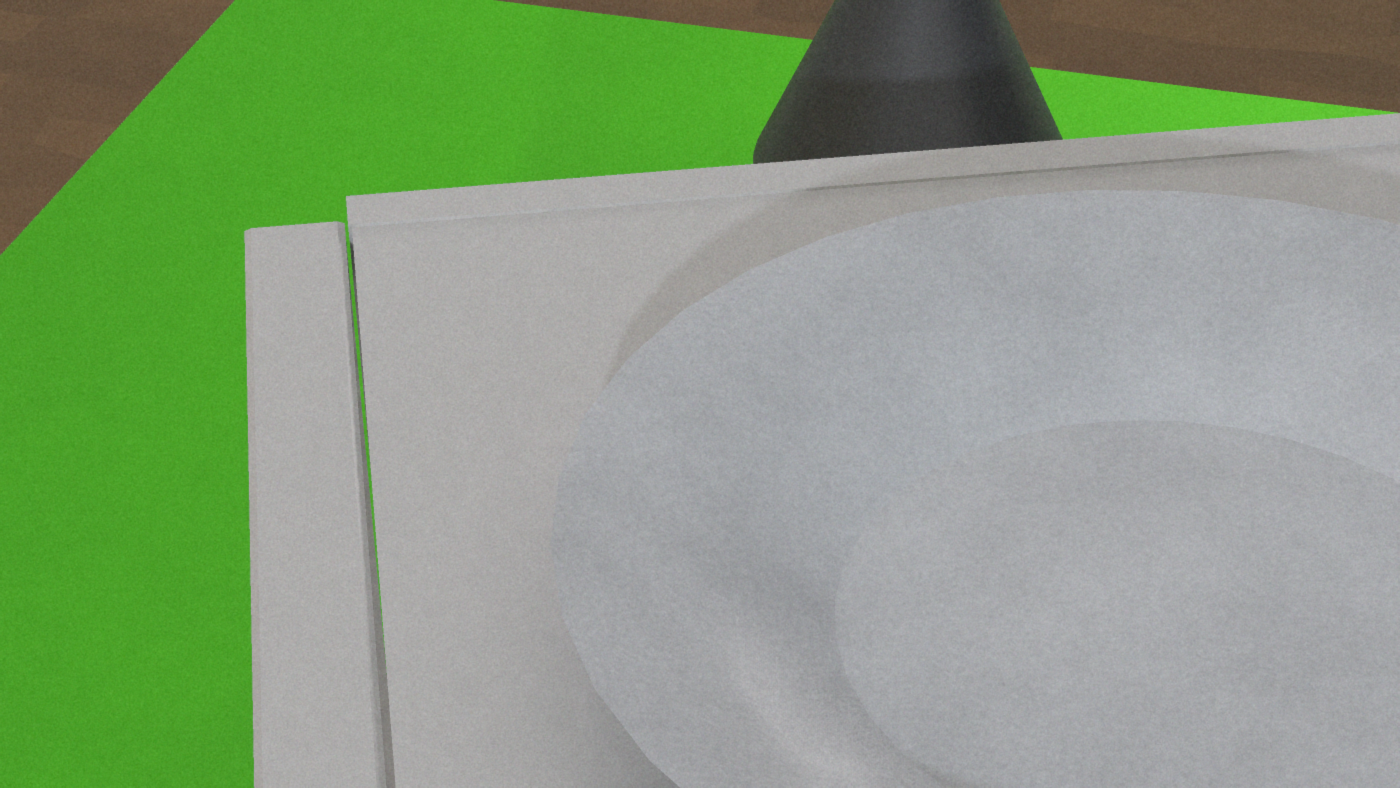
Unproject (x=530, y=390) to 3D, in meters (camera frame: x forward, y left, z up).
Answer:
(0.358, 0.022, 0.000)

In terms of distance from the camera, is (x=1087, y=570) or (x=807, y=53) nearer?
(x=1087, y=570)

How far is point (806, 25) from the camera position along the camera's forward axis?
2695mm

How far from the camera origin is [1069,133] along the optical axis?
77.6 centimetres

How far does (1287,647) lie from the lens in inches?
12.17

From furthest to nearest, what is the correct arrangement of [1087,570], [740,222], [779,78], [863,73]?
1. [779,78]
2. [863,73]
3. [740,222]
4. [1087,570]

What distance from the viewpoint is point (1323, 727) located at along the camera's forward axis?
0.298 m

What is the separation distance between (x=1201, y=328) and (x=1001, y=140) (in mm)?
151

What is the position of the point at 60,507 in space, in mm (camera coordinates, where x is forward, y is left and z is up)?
(638, 146, -26)

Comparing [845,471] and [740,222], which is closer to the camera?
[845,471]

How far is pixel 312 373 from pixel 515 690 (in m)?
0.069

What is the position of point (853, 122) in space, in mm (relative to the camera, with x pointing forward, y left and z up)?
(494, -27, 48)

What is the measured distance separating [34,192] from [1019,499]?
2212 mm

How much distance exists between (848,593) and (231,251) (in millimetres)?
438

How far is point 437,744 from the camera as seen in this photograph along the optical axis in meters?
0.303

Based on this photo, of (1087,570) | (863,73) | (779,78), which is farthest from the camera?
(779,78)

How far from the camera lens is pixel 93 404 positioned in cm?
67.2

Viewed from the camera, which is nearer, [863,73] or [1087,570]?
[1087,570]

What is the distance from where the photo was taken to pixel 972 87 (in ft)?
1.614

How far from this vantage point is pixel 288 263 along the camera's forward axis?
0.384 meters

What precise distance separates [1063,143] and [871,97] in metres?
0.088

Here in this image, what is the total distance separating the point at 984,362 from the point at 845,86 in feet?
0.514

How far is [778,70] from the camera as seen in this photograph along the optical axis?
0.808 m
